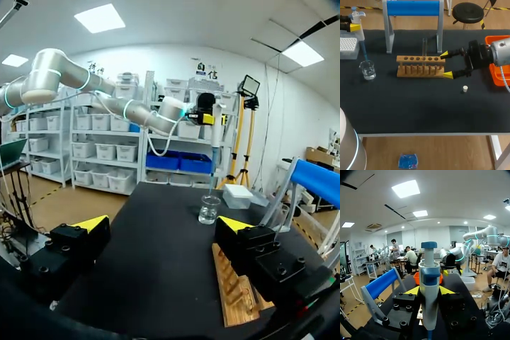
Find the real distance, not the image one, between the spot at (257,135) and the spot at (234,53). about 1.55 meters
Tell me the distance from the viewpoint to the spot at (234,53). about 1.88 meters
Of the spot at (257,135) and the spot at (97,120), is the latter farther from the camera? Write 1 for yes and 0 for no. 0
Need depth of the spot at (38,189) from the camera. about 1.78 meters
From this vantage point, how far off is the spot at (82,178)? about 2.02 meters
